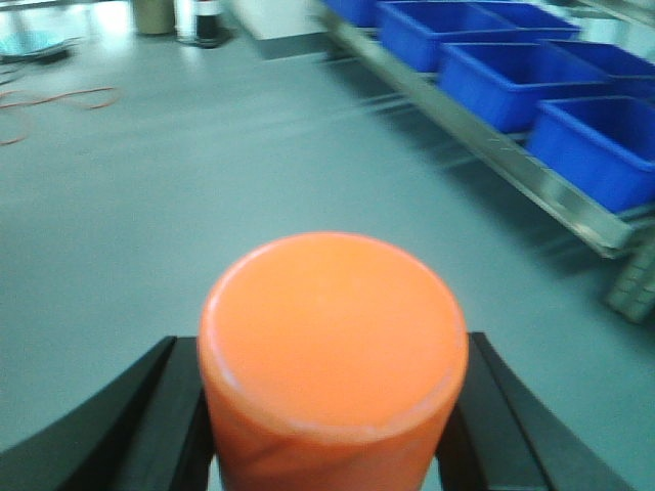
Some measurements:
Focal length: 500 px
the orange cylinder at x=334, y=337 z distance from camera (cm): 9.3
depth of the spot at x=556, y=105 (cm): 147.9
the spot at x=259, y=90 distance from lens (cm): 254.4
the spot at x=483, y=89/the spot at x=138, y=441 closer to camera: spot at x=138, y=441
sensor-to-spot at x=202, y=450 distance (cm): 10.5
depth of the spot at x=93, y=366 (cm): 133.0
the spot at x=311, y=410 depth (from camera) (cm): 8.3
